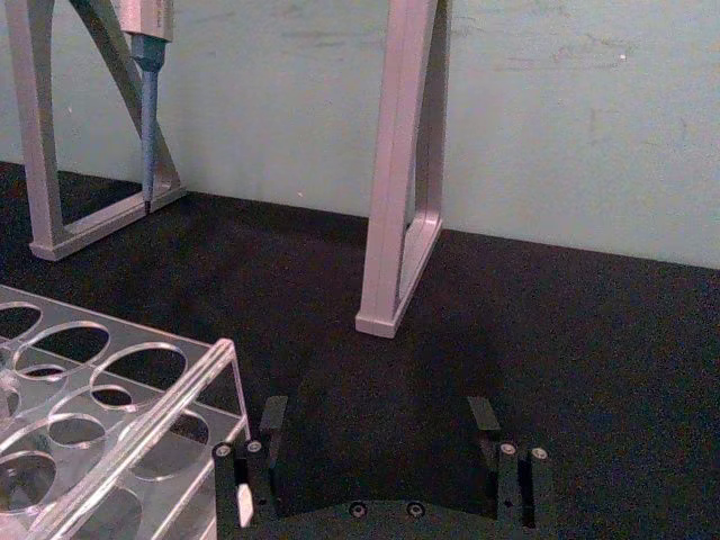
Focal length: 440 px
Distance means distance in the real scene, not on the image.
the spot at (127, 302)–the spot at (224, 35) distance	0.261 m.
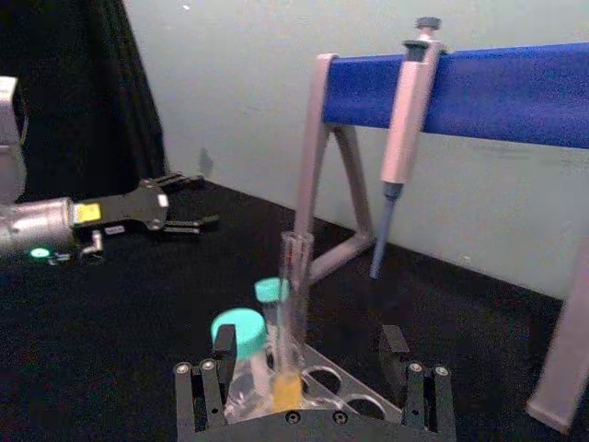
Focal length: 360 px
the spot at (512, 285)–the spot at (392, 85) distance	0.284 m.
